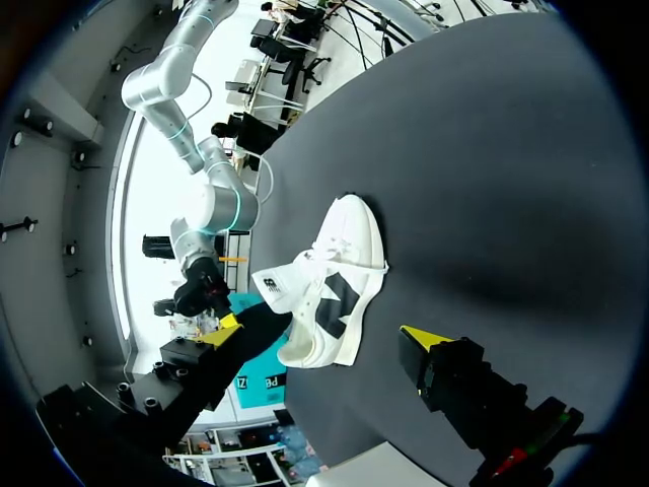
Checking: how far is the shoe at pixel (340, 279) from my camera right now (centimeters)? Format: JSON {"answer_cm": 29.0}
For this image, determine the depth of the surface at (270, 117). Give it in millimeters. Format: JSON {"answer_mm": 2997}
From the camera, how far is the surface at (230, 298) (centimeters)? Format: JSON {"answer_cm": 79.9}
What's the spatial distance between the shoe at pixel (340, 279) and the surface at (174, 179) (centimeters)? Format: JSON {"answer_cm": 332.9}
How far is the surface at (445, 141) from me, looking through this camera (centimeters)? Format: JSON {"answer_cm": 20.9}
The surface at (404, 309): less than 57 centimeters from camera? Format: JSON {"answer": true}
